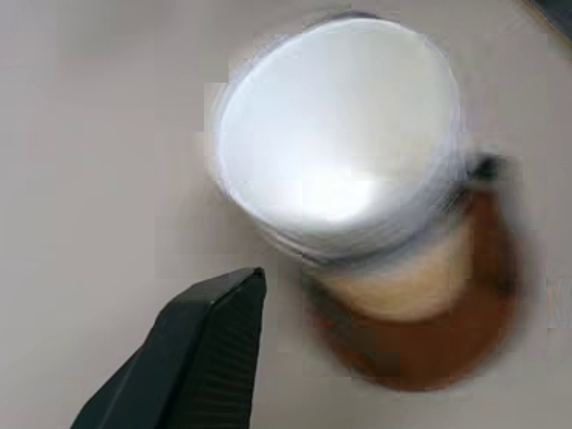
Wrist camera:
- I'd like the distance from the camera to pixel (190,308). Give it in centimeters. Digits only.
= 8.1
- what depth is pixel (318,37) at
Give it in centimeters. Digits only.
= 17.9
- Estimate the distance between the camera and pixel (192,313). Give it in centimeters. Digits only.
= 8.0
- Okay, pixel (479,408) versus pixel (540,37): which one's closer to the camera?
= pixel (479,408)
- For this image, is pixel (239,130) less than 8 centimetres away from the camera? True or false?
= False
- What's the camera's distance to pixel (174,333)? Give it in centimeters. Digits only.
= 7.7
